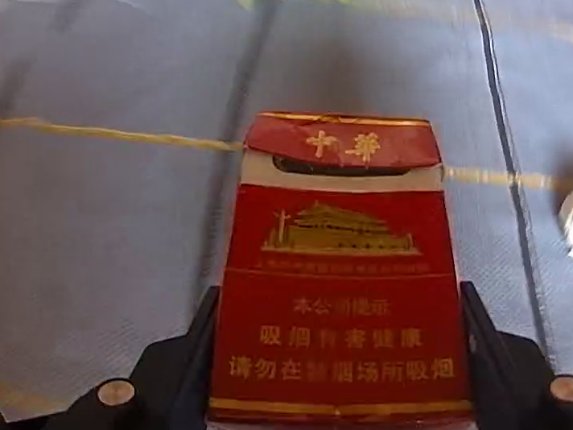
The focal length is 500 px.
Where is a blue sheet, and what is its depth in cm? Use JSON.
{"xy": [30, 212], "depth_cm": 22.5}
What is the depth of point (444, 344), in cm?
10.1
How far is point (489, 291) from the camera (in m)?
0.23
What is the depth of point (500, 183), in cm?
27.1
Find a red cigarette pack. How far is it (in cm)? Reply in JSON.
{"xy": [340, 276], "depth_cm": 11.1}
